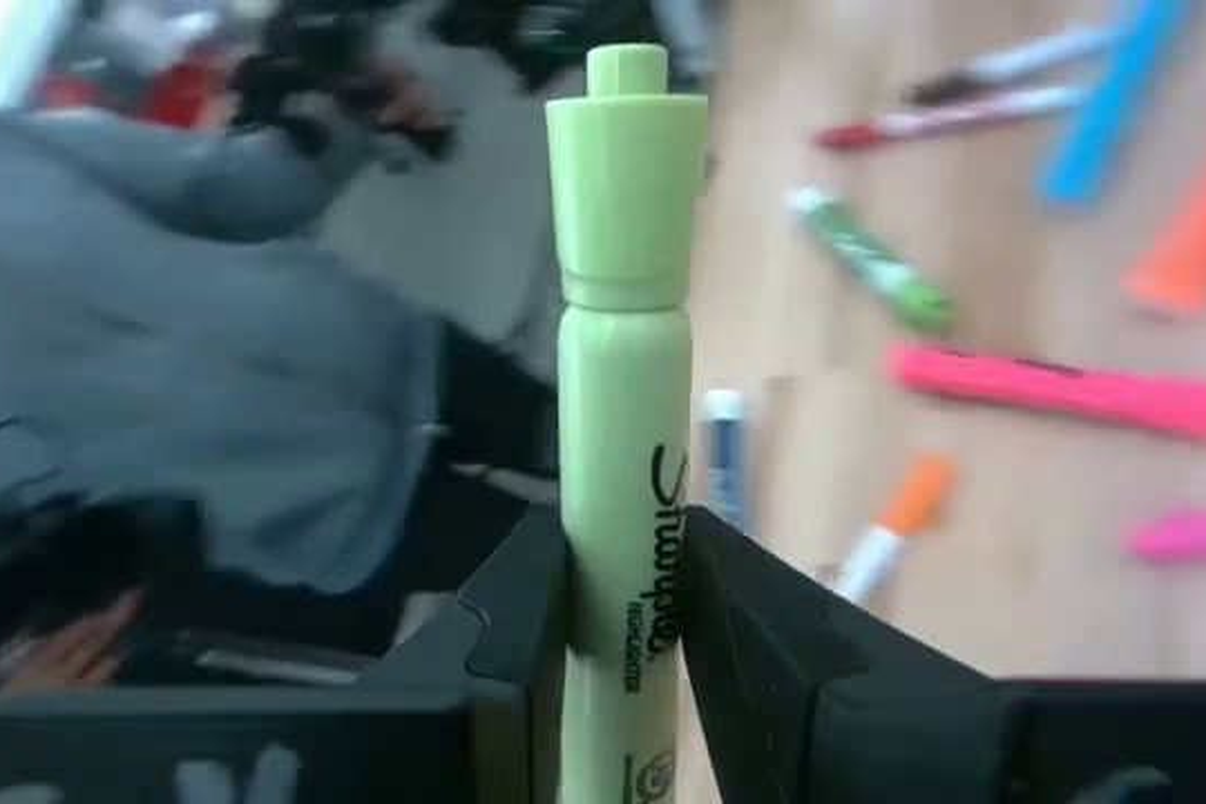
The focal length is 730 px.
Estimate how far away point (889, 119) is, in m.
0.393
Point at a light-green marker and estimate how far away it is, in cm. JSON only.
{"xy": [624, 132], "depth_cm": 7.7}
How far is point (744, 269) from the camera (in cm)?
45.0
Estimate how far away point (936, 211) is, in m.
0.359
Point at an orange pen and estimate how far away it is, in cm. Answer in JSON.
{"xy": [1180, 275], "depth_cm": 25.6}
